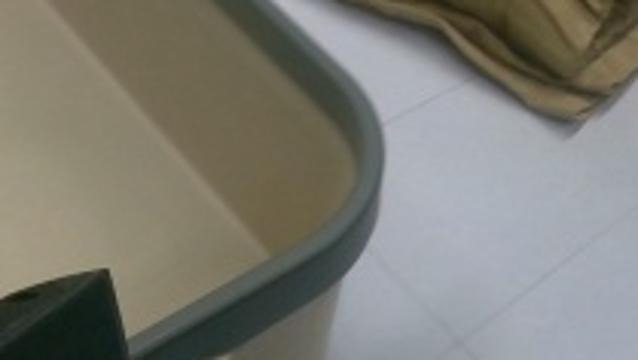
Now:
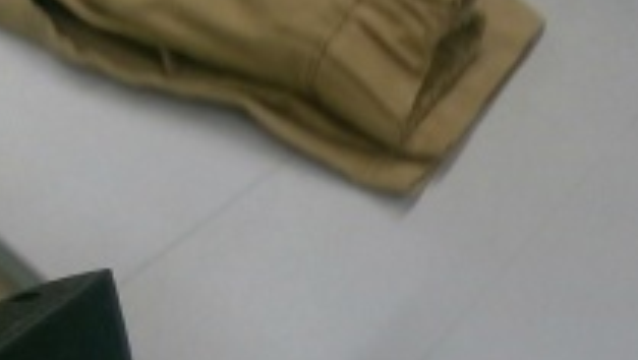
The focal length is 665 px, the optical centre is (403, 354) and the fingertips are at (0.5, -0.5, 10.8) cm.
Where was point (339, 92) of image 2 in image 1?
[527, 21]
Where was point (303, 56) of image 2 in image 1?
out of view
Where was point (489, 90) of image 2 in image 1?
out of view
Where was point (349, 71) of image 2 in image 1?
[541, 3]
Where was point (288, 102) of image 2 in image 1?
[479, 30]
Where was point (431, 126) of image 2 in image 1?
[601, 67]
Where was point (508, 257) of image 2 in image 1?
out of view
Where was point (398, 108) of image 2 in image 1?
[578, 42]
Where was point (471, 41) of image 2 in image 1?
out of view
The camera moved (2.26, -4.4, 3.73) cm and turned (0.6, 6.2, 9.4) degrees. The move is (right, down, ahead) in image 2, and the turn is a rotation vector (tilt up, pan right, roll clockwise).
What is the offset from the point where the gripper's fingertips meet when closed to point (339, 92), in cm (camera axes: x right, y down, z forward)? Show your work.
Match in image 1: (527, 21)
Lens distortion: small
With the camera's turn undone = (527, 21) rotated by (-0.6, -6.2, -9.4) degrees = (399, 23)
Shift in y = 23 - 92 = -69 px
Pixels from centre = 23 - 354 = -331 px
Depth = (focal length × move down - pixels from centre × move ahead) / shift = (665 × (-4.4) - (-331) × 3.73) / (-69) = (-2926 - (-1234.63)) / (-69) = -1691.37 / (-69) = 24.5 cm
Right of the camera = (x - centre x) × depth / focal length = (339 - 403) × 24.5 / 665 = -2.4 cm
Down from the camera = (y - centre y) × depth / focal length = (92 - 354) × 24.5 / 665 = -9.7 cm
From the fingertips = (right, down, depth) - fingertips = (-2.4, -9.7, 24.5) - (0.5, -0.5, 10.8) = (-2.9, -9.2, 13.7) cm
Between the fingers? no
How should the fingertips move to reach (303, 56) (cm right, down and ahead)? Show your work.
Match in image 1: out of view, so can't triangulate
Estimated depth ≈ 24.3 cm
Right of the camera = (x - centre x) × depth / focal length = (303 - 403) × 24.3 / 665 = -3.7 cm
Down from the camera = (y - centre y) × depth / focal length = (56 - 354) × 24.3 / 665 = -10.9 cm
From the fingertips = (right, down, depth) - fingertips = (-3.7, -10.9, 24.3) - (0.5, -0.5, 10.8) = (-4.2, -10.4, 13.5) cm
Between the fingers? no
